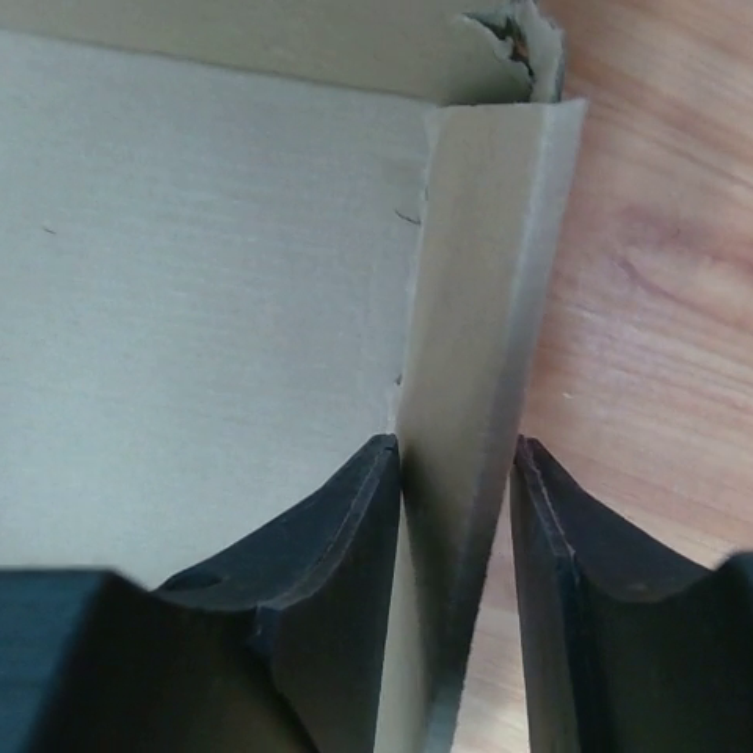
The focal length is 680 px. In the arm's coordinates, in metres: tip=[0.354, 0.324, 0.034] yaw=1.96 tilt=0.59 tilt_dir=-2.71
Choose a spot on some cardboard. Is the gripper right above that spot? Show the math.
Cardboard: at (149, 289)
Where the gripper would land: (427, 454)
Gap right in the picture ~ -0.064 m
Gap up in the picture ~ 0.035 m
Picture right, in the arm's axes = (cos(yaw), sin(yaw)) = (cos(1.96), sin(1.96)) = (-0.379, 0.925)
Picture up, in the arm's axes = (-sin(yaw), cos(yaw)) = (-0.925, -0.379)
Move = gap right * picture right + gap up * picture up = -0.064 * (-0.379, 0.925) + 0.035 * (-0.925, -0.379) = (-0.008, -0.072) m
New position = tip + move = (0.354, 0.324) + (-0.008, -0.072) = (0.346, 0.252) m
Length of the move = sqrt((-0.008)**2 + (-0.072)**2) = 0.072 m
Lined up (within 0.02 m)? 0.072 >= 0.02, so no
